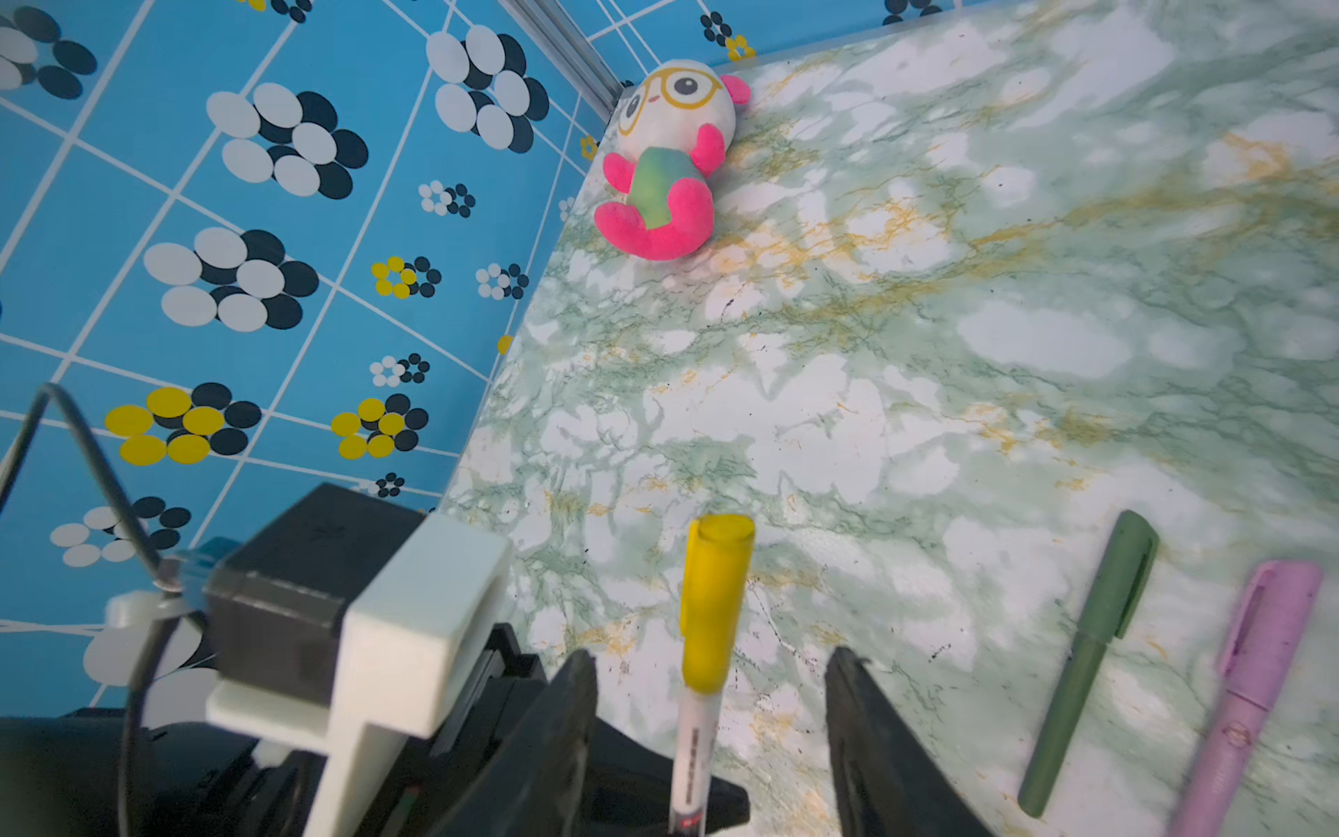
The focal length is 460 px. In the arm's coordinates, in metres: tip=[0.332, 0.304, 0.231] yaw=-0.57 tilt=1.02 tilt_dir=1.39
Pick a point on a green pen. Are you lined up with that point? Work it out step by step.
Green pen: at (1132, 547)
Spot straight below the gripper: (702, 672)
Gap right in the picture ≈ 0.108 m
Gap up in the picture ≈ 0.039 m
Picture right, in the arm's axes = (cos(yaw), sin(yaw)) = (cos(-0.57), sin(-0.57)) = (0.842, -0.540)
Picture up, in the arm's axes = (-sin(yaw), cos(yaw)) = (0.540, 0.842)
Move = gap right × picture right + gap up × picture up = 0.108 × (0.842, -0.540) + 0.039 × (0.540, 0.842) = (0.112, -0.025) m
Goal = tip + move = (0.332, 0.304) + (0.112, -0.025) = (0.444, 0.279) m
Length of the move = √(0.112² + (-0.025)²) = 0.115 m
Lined up (within 0.02 m)? 0.115 ≥ 0.02, so no
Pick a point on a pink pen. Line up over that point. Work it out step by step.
Pink pen: at (1257, 667)
Spot straight below the gripper: (702, 672)
Gap right in the picture ≈ 0.134 m
Gap up in the picture ≈ -0.007 m
Picture right, in the arm's axes = (cos(yaw), sin(yaw)) = (cos(-0.57), sin(-0.57)) = (0.842, -0.540)
Picture up, in the arm's axes = (-sin(yaw), cos(yaw)) = (0.540, 0.842)
Move = gap right × picture right + gap up × picture up = 0.134 × (0.842, -0.540) + (-0.007) × (0.540, 0.842) = (0.109, -0.078) m
Goal = tip + move = (0.332, 0.304) + (0.109, -0.078) = (0.441, 0.226) m
Length of the move = √(0.109² + (-0.078)²) = 0.134 m
Lined up already (within 0.02 m)? 0.134 ≥ 0.02, so no
